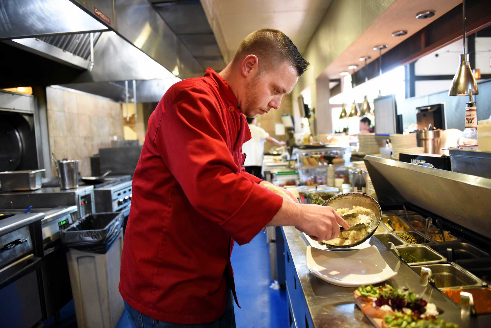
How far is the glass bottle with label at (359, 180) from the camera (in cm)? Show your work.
Edge pixels: (359, 168), (359, 192)
Actual span ≈ 21.6 cm
Span in the image = 192 - 168 = 24 px
Focal length ≈ 300 px
Depth = focal length · actual span / span in the image = 300 · 21.6 / 24 = 270.0 cm
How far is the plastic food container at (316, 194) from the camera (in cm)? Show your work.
Edge pixels: (298, 193), (339, 193)
Actual span ≈ 34.4 cm
Span in the image = 339 - 298 = 41 px
Depth = focal length · actual span / span in the image = 300 · 34.4 / 41 = 251.7 cm
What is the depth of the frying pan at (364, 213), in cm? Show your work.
Edge pixels: (322, 204), (379, 204)
Actual span ≈ 29.9 cm
Span in the image = 379 - 322 = 57 px
Depth = focal length · actual span / span in the image = 300 · 29.9 / 57 = 157.4 cm
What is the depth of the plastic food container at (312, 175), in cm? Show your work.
Edge pixels: (298, 176), (326, 174)
Actual span ≈ 32.3 cm
Span in the image = √((326 - 298)² + (176 - 174)²) = 28 px
Depth = focal length · actual span / span in the image = 300 · 32.3 / 28 = 346.1 cm
